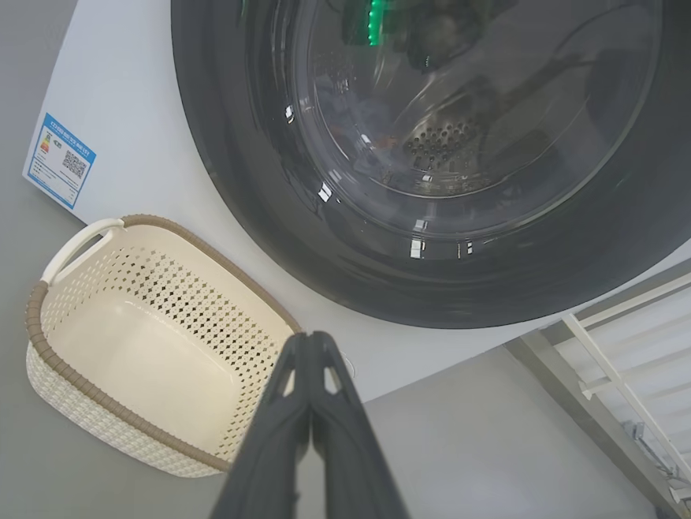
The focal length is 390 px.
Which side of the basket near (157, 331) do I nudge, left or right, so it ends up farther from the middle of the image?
right
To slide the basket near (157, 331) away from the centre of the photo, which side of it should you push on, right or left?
right
